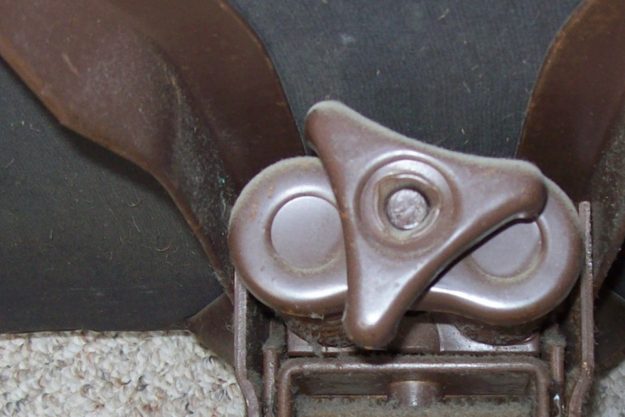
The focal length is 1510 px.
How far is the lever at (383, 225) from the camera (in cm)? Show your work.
Edge pixels: (243, 192), (568, 294)
Physical span ≈ 8.4 cm
Span in the image = sqrt((568 - 243)^2 + (294 - 192)^2) = 341 px
Distance = focal length * physical span / span in the image = 1510 * 8.4 / 341 = 37.2 cm
